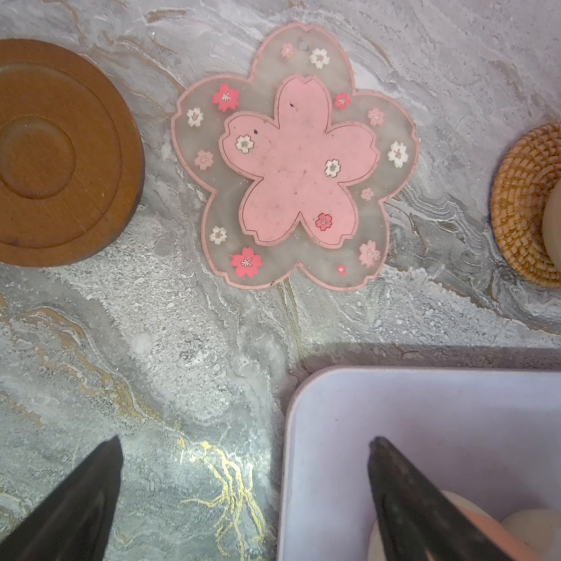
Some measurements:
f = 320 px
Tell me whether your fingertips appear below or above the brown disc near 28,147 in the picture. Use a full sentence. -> The fingertips appear below the brown disc near 28,147 in the picture.
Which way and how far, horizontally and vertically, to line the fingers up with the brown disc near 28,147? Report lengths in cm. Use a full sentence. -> To line the gripper up with the brown disc near 28,147, it should move 11.4 cm to the left and 7.0 cm up.
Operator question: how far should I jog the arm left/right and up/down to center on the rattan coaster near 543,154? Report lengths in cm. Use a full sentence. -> Aiming the tool tip at the rattan coaster near 543,154 without moving forward requires 20.3 cm to the right and 6.0 cm up.
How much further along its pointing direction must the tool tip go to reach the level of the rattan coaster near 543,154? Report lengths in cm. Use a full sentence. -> Looking down the gripper's axis, the fingertips are behind the rattan coaster near 543,154 by 16.3 cm.
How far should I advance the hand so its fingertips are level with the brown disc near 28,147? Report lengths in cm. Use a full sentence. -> The remaining forward travel before the fingers are even with the brown disc near 28,147 is 11.5 cm.
